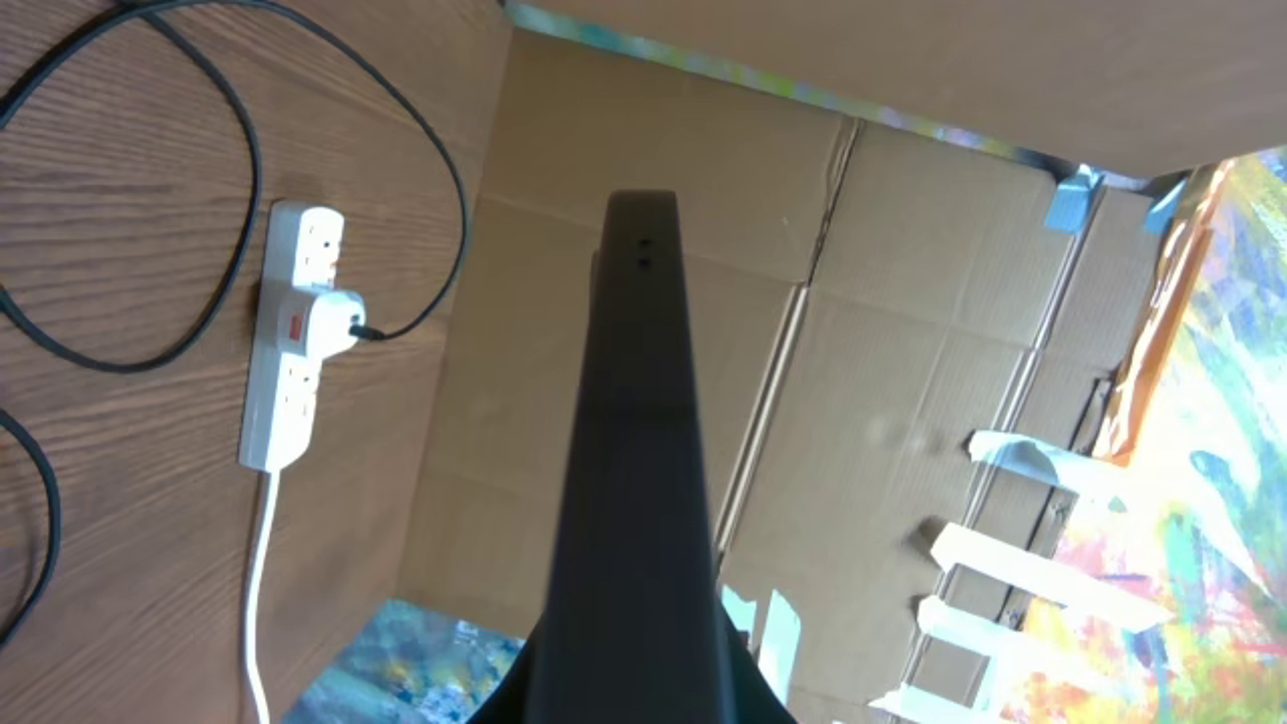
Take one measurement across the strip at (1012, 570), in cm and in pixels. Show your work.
Physical size ≈ 32.7 cm
Edges: (933, 541), (1157, 625)
Apparent size = √((1157 - 933)² + (625 - 541)²) = 239 px
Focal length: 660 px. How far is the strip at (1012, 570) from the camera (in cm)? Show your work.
Distance = focal length · physical size / apparent size = 660 · 32.7 / 239 = 90.3 cm
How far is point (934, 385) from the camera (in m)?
0.85
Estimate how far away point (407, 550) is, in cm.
95.7
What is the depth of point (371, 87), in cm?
53.6
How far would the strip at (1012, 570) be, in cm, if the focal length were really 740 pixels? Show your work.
Distance = focal length · physical size / apparent size = 740 · 32.7 / 239 = 101.2 cm
